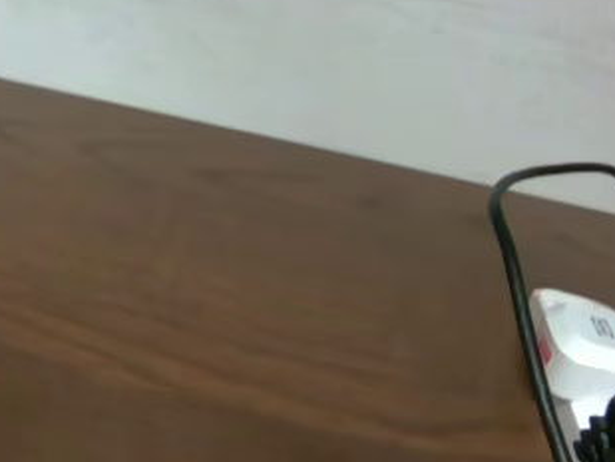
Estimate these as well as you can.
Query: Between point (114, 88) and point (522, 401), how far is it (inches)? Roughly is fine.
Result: Looks like 18 in.
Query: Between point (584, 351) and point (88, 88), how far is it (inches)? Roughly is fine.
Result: Looks like 20 in.
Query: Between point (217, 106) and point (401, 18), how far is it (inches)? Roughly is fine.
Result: Looks like 7 in.
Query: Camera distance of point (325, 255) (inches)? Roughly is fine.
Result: Around 18 in.
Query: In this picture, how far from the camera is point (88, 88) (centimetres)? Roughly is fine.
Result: It's roughly 63 cm from the lens.
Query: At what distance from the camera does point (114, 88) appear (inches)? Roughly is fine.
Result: 25 in from the camera.
